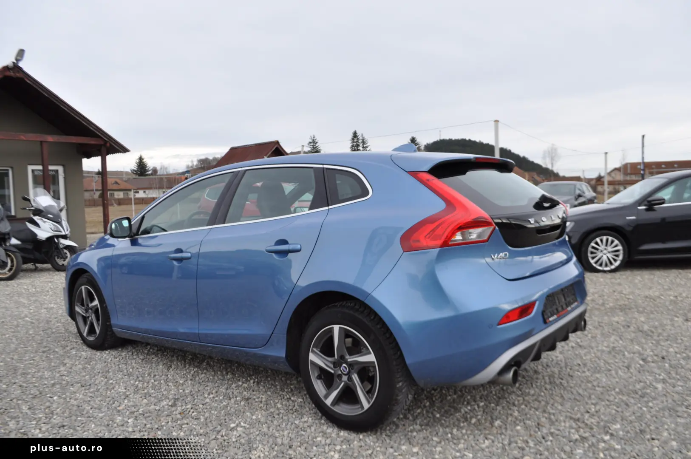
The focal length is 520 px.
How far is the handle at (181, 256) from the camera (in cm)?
329.1
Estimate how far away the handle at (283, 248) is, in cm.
275.0
